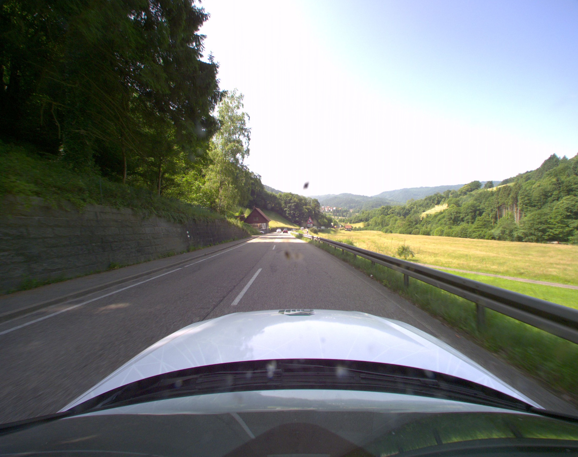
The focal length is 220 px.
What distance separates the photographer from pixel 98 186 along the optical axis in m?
9.11

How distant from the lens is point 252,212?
69465 millimetres

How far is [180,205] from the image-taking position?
15842 millimetres

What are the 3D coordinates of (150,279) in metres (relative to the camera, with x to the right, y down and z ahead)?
(-4.44, 1.60, 6.74)

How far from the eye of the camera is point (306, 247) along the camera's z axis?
1730 cm

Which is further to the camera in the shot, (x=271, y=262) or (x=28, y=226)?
(x=271, y=262)

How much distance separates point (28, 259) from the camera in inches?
218

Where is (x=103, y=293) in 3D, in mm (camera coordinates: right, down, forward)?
(-4680, 1609, 5335)

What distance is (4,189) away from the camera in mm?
5356

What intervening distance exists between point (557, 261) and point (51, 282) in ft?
274

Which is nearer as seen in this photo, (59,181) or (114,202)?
(59,181)

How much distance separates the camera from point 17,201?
18.5ft

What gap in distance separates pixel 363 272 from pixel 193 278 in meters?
5.50

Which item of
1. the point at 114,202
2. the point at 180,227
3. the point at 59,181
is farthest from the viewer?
the point at 180,227

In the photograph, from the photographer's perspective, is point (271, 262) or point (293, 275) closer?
point (293, 275)

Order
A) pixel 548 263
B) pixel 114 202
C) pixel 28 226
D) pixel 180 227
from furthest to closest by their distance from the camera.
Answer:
pixel 548 263 > pixel 180 227 > pixel 114 202 > pixel 28 226

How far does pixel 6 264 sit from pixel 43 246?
3.00 feet

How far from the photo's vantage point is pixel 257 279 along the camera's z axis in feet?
22.0

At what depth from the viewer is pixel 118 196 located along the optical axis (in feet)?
31.5

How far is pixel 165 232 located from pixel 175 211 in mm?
2082

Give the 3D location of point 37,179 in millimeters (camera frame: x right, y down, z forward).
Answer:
(-8056, -1500, 6826)

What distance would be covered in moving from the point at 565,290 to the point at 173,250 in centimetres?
5490

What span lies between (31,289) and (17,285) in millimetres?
261
